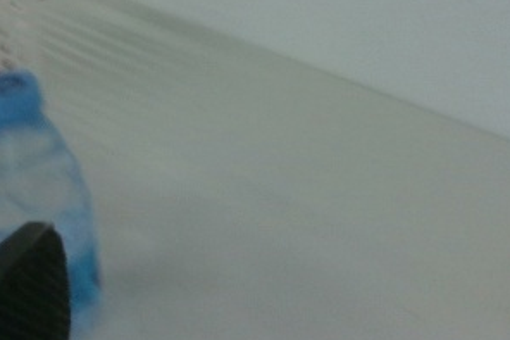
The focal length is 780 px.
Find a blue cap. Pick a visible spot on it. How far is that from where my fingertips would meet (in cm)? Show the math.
Where the fingertips would meet: at (302, 271), depth: about 11.9 cm
Blue cap: at (7, 97), depth: about 38.0 cm
Forward = object depth - fingertip depth = 38.0 - 11.9 = 26.1 cm
Right of the fingertips: about -12.9 cm
Down from the fingertips: about -1.5 cm
Total distance = sqrt(forward^2 + right^2 + down^2) = sqrt(26.1^2 + (-12.9)^2 + (-1.5)^2) = 29.2 cm
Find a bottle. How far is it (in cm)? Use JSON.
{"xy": [23, 176], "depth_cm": 40.1}
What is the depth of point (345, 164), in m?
0.587
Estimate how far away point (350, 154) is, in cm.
59.8
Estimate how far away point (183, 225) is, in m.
0.528
